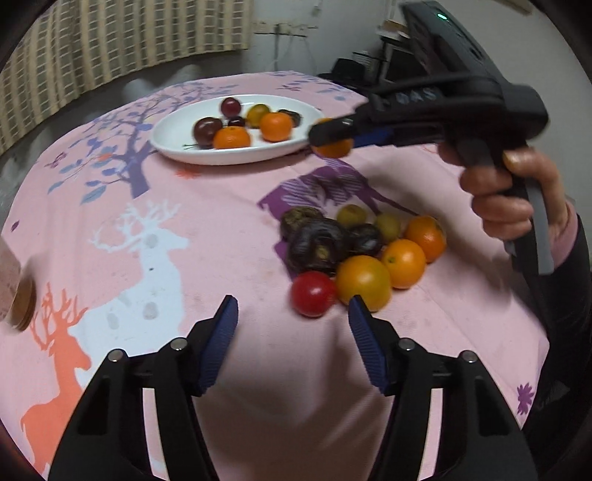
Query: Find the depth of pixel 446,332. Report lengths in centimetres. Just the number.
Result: 13.9
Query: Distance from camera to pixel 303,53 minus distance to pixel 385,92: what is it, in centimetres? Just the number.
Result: 90.8
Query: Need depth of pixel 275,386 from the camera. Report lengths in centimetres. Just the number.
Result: 11.6
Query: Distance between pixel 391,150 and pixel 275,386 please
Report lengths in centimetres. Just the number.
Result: 35.0
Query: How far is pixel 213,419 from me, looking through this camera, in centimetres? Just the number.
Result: 9.8
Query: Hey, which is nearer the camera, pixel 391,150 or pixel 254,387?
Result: pixel 254,387
